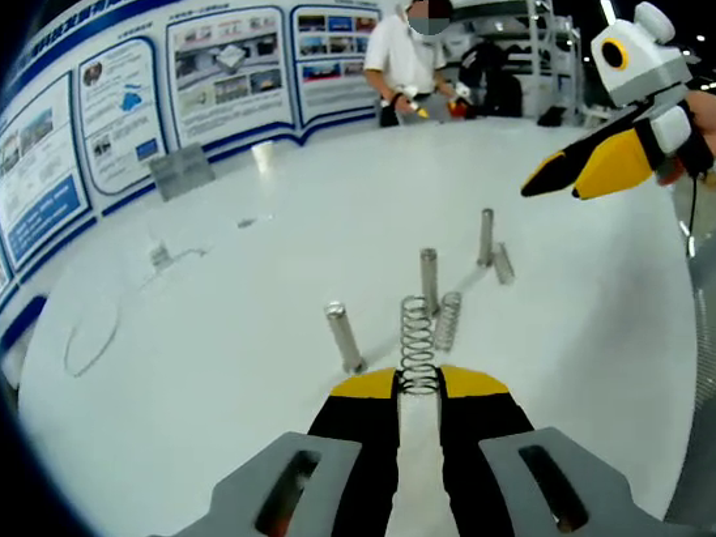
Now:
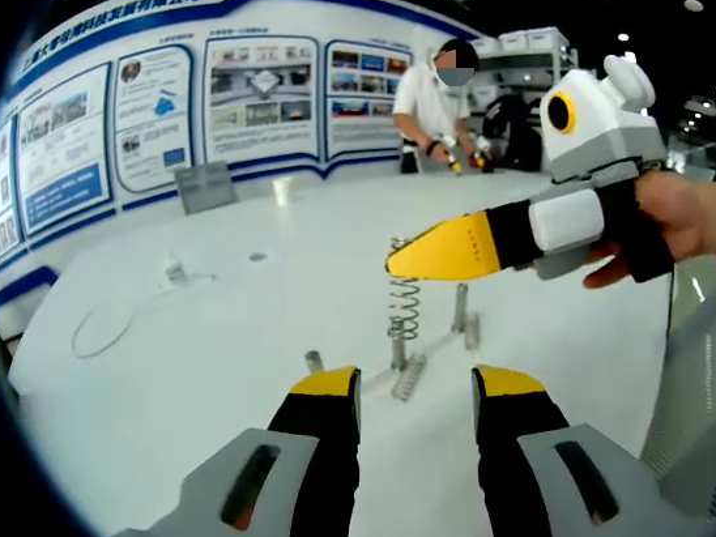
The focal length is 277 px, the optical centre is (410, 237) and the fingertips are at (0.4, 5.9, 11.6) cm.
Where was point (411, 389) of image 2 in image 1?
[451, 335]
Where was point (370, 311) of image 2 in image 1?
[383, 255]
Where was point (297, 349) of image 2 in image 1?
[308, 308]
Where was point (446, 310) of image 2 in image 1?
[466, 245]
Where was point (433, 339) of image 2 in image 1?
[461, 277]
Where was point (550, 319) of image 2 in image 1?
[577, 244]
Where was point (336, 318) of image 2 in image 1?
[346, 268]
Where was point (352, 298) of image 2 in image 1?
[359, 245]
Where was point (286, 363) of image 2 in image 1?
[301, 320]
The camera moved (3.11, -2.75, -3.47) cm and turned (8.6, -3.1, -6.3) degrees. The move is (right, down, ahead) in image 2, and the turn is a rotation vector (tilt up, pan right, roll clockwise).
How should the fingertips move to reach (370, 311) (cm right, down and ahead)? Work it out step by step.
Match in image 1: (383, 255)
Lens distortion: small
Without the rotation = (383, 255) rotated by (-8.6, 3.1, 6.3) degrees = (394, 295)
Shift in x = 394 − 370 = 24 px
Pixels from centre = 394 − 410 = -16 px
Depth = (focal length × move right − pixels from centre × move ahead) ÷ shift = (277 × 3.11 − (-16) × (-3.47)) ÷ 24 = (861.47 − 55.52) ÷ 24 = 805.95 ÷ 24 = 33.6 cm
Right of the camera ≈ -5.0 cm
Down from the camera ≈ 9.2 cm
From the fingertips = (right, down, depth) − fingertips = (-5.0, 9.2, 33.6) − (0.4, 5.9, 11.6) = (-5.4, 3.3, 22.0) cm
Is that point where the fingertips would close? no
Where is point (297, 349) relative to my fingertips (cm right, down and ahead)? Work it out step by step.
Match in image 1: (308, 308)
Lens distortion: too large to triangulate
Depth by eye ≈ 25.9 cm
Right of the camera ≈ -12.0 cm
Down from the camera ≈ 11.8 cm
From the fingertips = (right, down, depth) − fingertips = (-12.0, 11.8, 25.9) − (0.4, 5.9, 11.6) = (-12.4, 5.9, 14.3) cm
Is that point where the fingertips would close? no
